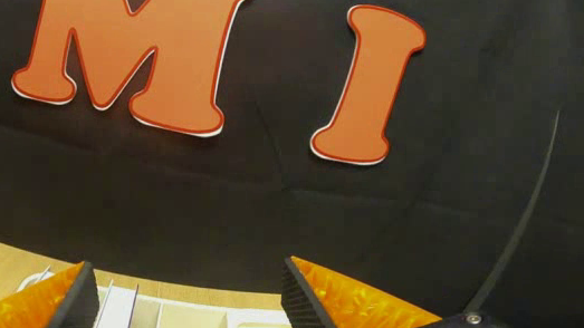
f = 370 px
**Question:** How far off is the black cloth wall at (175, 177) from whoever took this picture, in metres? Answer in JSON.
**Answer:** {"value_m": 0.581}

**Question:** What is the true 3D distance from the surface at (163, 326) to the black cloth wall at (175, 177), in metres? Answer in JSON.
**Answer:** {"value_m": 0.284}

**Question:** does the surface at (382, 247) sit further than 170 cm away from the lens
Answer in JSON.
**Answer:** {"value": false}

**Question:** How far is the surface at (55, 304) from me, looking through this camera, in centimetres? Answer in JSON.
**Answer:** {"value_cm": 9.9}

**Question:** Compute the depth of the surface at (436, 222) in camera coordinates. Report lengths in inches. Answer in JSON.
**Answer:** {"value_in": 30.0}

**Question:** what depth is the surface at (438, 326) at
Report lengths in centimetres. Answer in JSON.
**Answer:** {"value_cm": 9.1}

